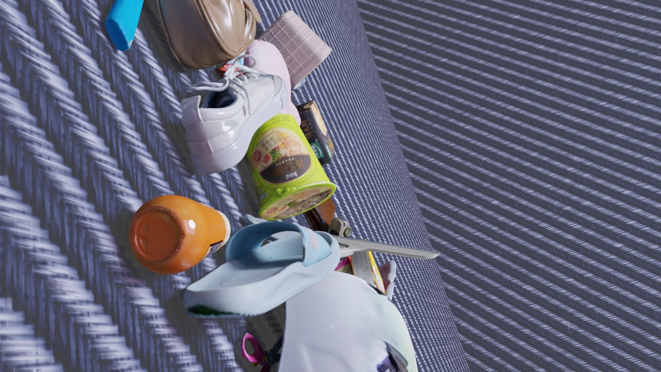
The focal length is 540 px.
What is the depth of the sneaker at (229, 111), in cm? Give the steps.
Opposite edges: (276, 75), (197, 173)
Real size across the line of sight ≈ 15.5 cm
Size in pixels = √((276 - 197)² + (173 - 75)²) = 126 px
Distance = focal length × real size / size in pixels = 540 × 15.5 / 126 = 66.4 cm
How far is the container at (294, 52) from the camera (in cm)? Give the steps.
Opposite edges: (270, 25), (313, 70)
Real size across the line of sight ≈ 11.6 cm
Size in pixels = √((313 - 270)² + (70 - 25)²) = 62 px
Distance = focal length × real size / size in pixels = 540 × 11.6 / 62 = 101.0 cm
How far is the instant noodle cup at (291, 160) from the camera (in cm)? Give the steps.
Opposite edges: (263, 123), (314, 208)
Real size across the line of sight ≈ 13.7 cm
Size in pixels = √((314 - 263)² + (208 - 123)²) = 99 px
Distance = focal length × real size / size in pixels = 540 × 13.7 / 99 = 74.7 cm
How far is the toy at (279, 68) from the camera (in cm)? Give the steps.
Opposite edges: (252, 43), (300, 122)
Real size across the line of sight ≈ 15.4 cm
Size in pixels = √((300 - 252)² + (122 - 43)²) = 92 px
Distance = focal length × real size / size in pixels = 540 × 15.4 / 92 = 90.4 cm
